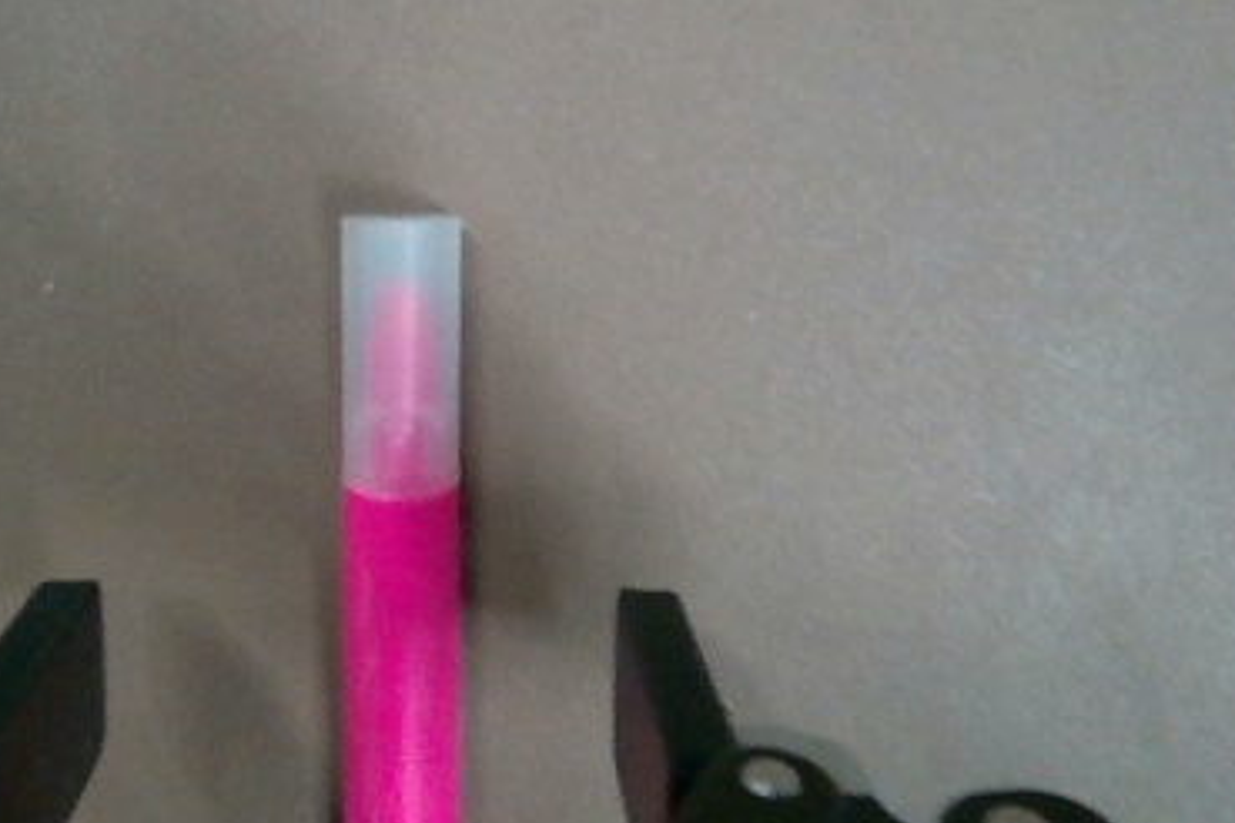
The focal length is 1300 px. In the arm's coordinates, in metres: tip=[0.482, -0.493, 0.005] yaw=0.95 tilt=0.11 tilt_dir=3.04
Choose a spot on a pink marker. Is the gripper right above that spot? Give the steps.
Pink marker: pixel (399, 694)
Spot straight below the gripper: (356, 711)
Error right in the image ≈ 0.005 m
Error up in the image ≈ 0.003 m
Image right, in the arm's axes = (cos(yaw), sin(yaw)) = (cos(0.95), sin(0.95)) = (0.582, 0.813)
Image up, in the arm's axes = (-sin(yaw), cos(yaw)) = (-0.813, 0.582)
Move = error right × image right + error up × image up = 0.005 × (0.582, 0.813) + 0.003 × (-0.813, 0.582) = (0.000, 0.006) m
Target = tip + move = (0.482, -0.493) + (0.000, 0.006) = (0.482, -0.487) m
Length of the move = √(0.000² + 0.006²) = 0.006 m
Lined up (within 0.02 m)? 0.006 < 0.02, so yes
